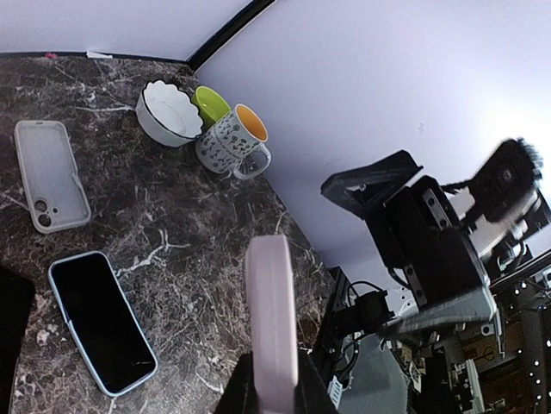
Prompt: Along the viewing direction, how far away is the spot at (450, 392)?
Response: 251.1 cm

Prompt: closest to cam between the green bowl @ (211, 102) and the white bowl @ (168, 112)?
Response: The white bowl

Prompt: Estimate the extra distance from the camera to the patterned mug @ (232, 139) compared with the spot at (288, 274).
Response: 42.7 cm

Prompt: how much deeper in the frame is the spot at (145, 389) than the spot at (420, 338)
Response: 9.8 cm

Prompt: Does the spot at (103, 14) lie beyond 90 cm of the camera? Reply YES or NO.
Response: NO

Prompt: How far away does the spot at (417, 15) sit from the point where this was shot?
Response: 54.3 cm

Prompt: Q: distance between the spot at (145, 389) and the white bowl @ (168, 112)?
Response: 43.7 cm

